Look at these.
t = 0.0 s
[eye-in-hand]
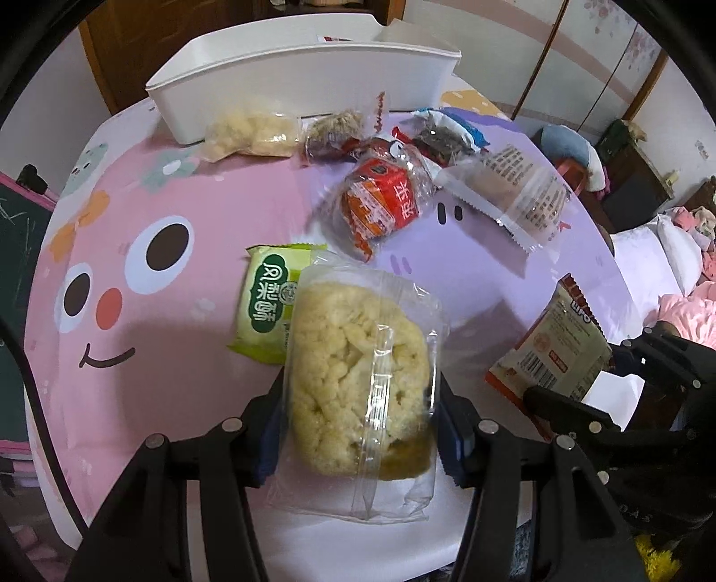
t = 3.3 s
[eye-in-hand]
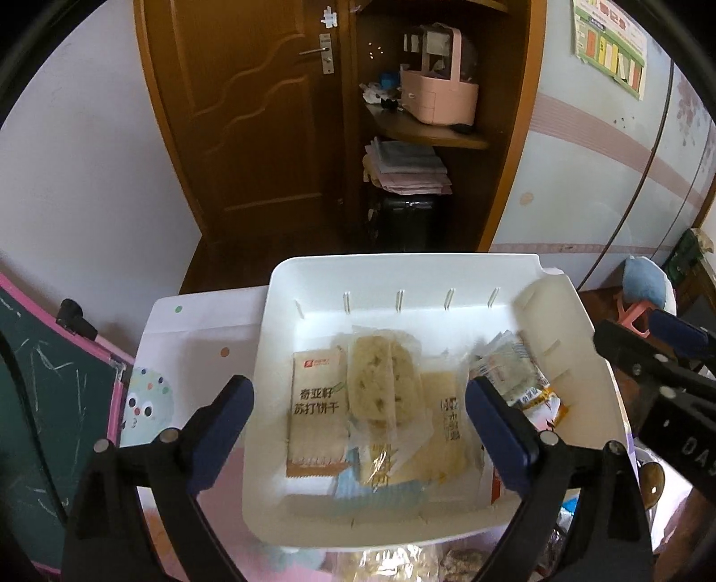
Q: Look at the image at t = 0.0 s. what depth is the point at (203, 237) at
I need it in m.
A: 0.17 m.
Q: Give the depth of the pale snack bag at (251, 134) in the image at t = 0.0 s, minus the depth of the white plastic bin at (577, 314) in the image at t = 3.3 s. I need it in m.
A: -0.04 m.
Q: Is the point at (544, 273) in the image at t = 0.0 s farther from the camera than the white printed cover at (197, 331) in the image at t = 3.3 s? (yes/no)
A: No.
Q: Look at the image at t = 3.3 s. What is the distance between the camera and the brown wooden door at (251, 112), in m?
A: 0.91 m.
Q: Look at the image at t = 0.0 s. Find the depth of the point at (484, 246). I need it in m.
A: 0.19 m.
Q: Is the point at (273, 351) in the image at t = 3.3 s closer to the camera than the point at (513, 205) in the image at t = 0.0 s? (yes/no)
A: No.
